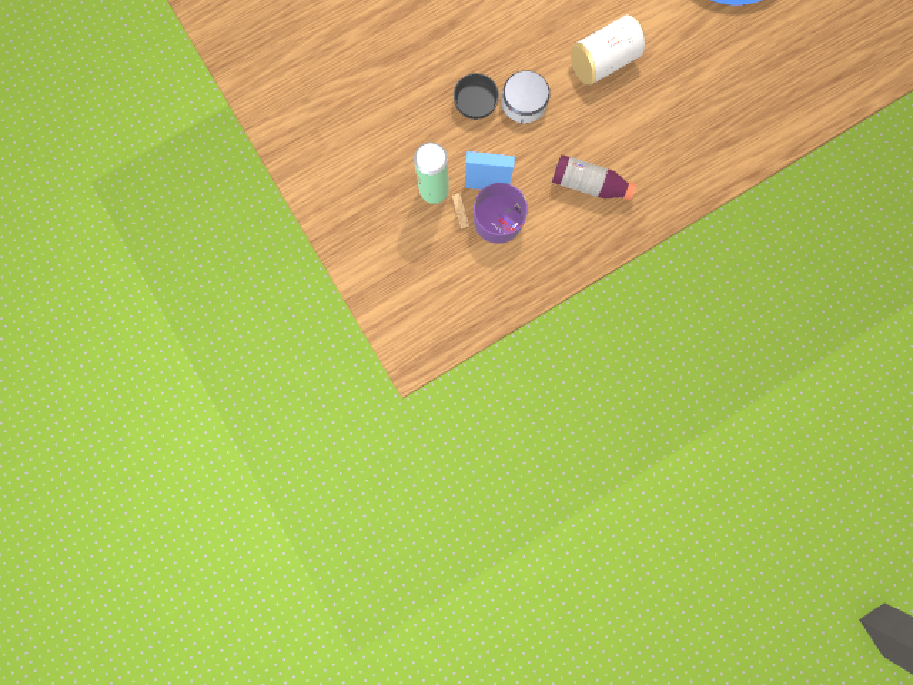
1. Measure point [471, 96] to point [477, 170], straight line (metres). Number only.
0.188
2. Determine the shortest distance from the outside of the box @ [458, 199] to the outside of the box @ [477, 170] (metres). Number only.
0.015
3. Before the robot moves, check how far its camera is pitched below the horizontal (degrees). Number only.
84
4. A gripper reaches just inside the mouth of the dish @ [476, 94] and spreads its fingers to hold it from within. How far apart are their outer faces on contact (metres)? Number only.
0.077
